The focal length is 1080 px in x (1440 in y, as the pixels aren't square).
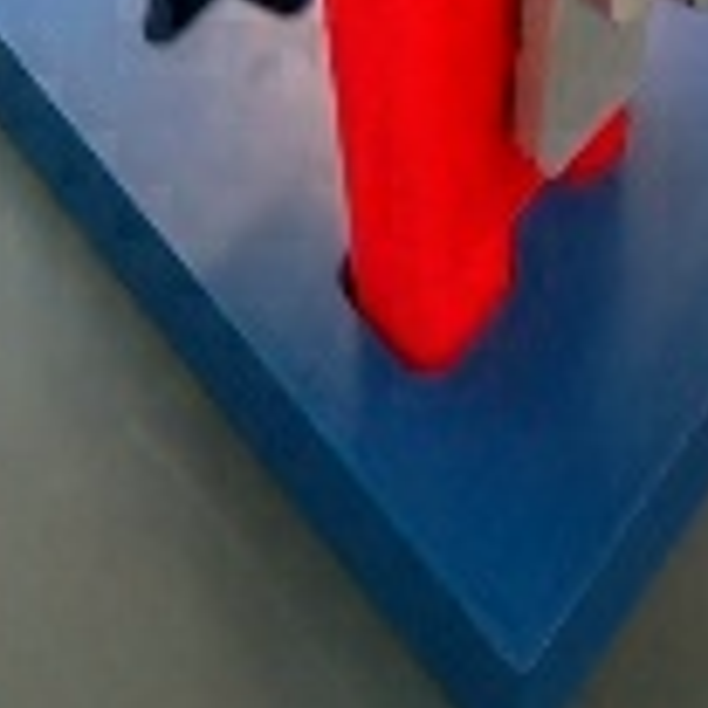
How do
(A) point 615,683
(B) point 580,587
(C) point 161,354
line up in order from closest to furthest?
(B) point 580,587
(A) point 615,683
(C) point 161,354

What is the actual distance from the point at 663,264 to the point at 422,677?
73 mm

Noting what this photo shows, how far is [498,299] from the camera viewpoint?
0.553 feet

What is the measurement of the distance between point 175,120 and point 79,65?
2.2cm

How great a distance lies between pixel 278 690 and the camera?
0.204m

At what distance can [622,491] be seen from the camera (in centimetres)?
15.9

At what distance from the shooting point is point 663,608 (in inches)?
7.93

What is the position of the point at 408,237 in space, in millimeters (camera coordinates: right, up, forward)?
(8, 12, 145)

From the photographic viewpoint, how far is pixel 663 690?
0.196 m

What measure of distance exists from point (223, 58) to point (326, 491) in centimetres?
6.2

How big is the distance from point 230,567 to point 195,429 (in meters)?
0.024

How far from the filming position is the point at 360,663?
0.204 meters

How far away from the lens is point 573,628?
0.161 m

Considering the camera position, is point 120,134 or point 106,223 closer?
point 120,134

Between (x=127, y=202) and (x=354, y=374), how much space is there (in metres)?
0.051

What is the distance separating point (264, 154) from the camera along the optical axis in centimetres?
18.7

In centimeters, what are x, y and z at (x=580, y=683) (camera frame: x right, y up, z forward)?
(4.0, -4.4, 19.2)

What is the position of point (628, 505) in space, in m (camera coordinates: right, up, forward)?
(0.041, -0.017, 0.158)

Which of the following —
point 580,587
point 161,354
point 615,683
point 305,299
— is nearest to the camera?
point 580,587

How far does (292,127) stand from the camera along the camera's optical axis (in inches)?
7.45

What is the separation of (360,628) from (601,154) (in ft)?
0.264

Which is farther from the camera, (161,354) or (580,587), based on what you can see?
(161,354)
